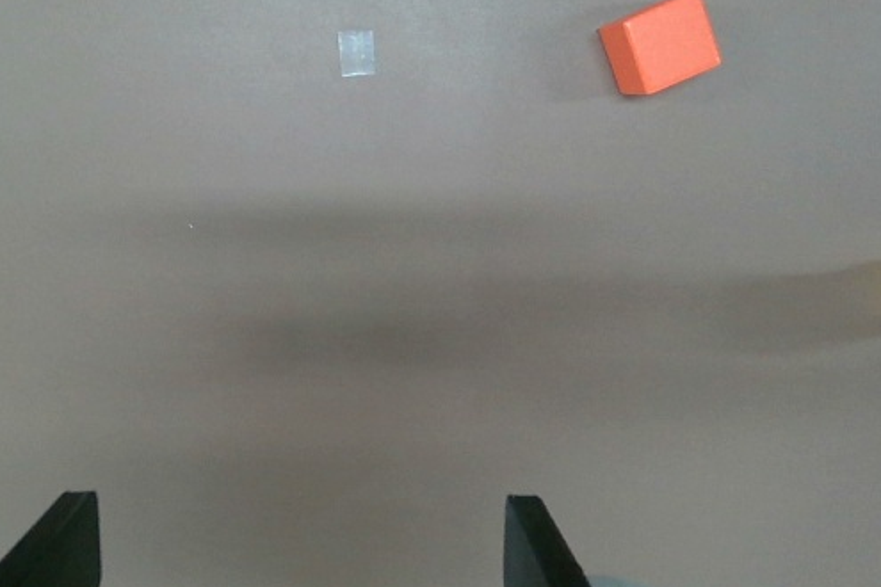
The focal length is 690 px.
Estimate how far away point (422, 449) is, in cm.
54.4
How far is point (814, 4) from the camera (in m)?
0.46
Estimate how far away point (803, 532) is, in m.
0.55
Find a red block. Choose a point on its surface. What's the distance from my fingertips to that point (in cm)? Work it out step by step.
Where the fingertips would meet: at (304, 510), depth ≈ 16.4 cm
Red block: at (664, 45), depth ≈ 44.0 cm
Ahead = object depth − fingertip depth = 44.0 − 16.4 = 27.6 cm
Right of the fingertips ≈ 21.4 cm
Down from the fingertips ≈ -19.3 cm
Distance = √(ahead² + right² + down²) = √(27.6² + 21.4² + (-19.3)²) = 39.9 cm
